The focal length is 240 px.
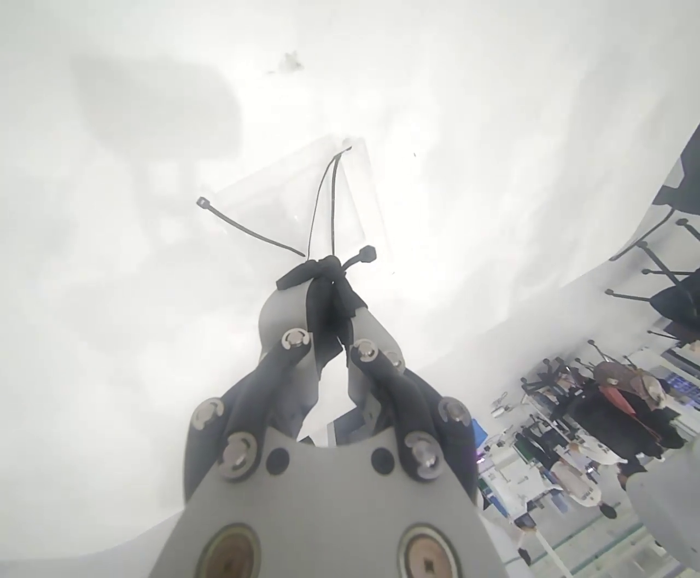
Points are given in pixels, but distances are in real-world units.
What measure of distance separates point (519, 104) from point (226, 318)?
1.023 ft

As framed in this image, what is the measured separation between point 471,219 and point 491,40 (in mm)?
139

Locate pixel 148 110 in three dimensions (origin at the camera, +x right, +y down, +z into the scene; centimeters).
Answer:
(-10.0, -9.4, 13.0)

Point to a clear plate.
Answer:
(262, 202)

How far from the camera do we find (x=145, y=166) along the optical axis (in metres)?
0.142

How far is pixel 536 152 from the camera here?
24.1cm

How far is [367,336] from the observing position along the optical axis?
0.100 metres

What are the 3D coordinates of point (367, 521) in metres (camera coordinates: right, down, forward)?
(0.006, 0.048, 0.050)

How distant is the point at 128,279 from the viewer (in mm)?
172

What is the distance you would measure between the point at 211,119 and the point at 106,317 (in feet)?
0.523

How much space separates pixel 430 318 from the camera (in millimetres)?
336

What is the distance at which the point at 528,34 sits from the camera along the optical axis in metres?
0.176

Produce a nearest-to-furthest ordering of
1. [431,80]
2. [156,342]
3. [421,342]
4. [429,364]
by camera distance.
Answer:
[431,80]
[156,342]
[421,342]
[429,364]

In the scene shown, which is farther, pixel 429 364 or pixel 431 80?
pixel 429 364

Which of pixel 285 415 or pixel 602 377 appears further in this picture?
pixel 602 377

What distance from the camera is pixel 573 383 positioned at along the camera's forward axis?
9.631ft

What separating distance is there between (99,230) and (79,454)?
0.808ft

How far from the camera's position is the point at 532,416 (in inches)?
157.85

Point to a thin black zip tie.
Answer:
(333, 204)
